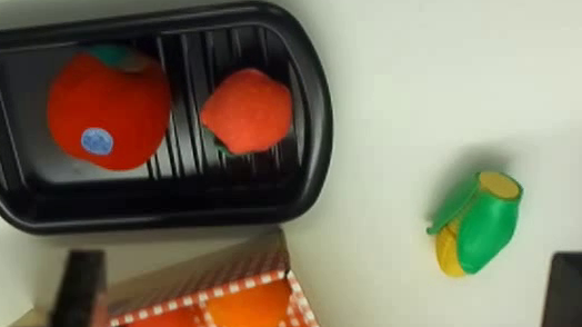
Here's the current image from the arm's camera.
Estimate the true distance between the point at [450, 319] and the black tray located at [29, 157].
about 33.1 centimetres
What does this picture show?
A white surface seen from above, with a black tray holding two red toy foods, a toy ear of corn to its right, and part of a checkered box at the bottom.
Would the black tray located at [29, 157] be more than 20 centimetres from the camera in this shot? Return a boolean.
true
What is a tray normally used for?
It is used for holding or carrying things together.
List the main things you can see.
Black tray, two red toy foods, toy corn, checkered box, dark gripper tips
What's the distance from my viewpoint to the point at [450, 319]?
about 61.8 centimetres
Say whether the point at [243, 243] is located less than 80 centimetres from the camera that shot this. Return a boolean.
true
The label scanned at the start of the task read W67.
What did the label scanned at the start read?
W67
